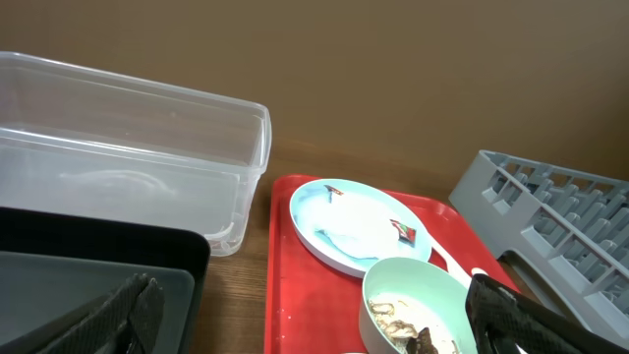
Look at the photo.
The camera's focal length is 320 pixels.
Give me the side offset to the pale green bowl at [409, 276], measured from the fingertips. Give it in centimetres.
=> 9.5 to the right
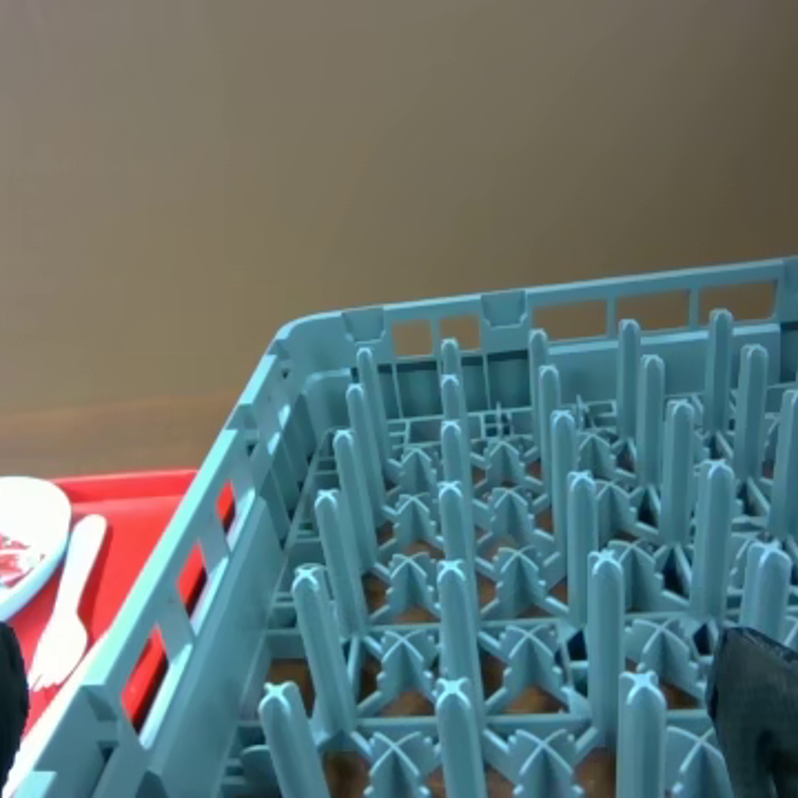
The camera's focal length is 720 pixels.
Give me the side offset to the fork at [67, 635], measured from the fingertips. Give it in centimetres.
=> 15.9 to the left
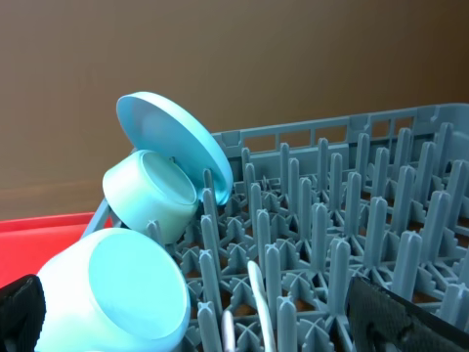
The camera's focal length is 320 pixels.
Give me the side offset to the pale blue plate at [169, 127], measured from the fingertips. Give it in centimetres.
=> 3.1 to the left
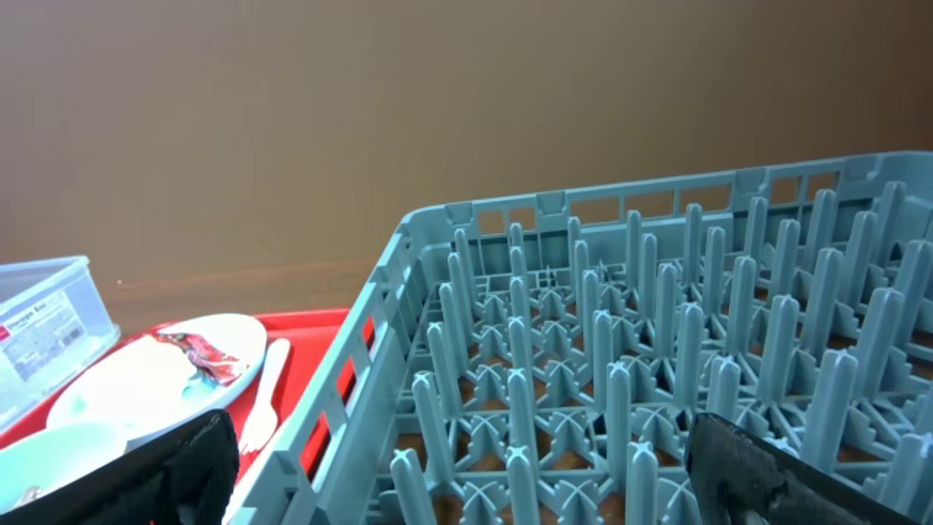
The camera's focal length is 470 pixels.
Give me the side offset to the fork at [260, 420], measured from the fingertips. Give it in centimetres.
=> 16.1 to the left
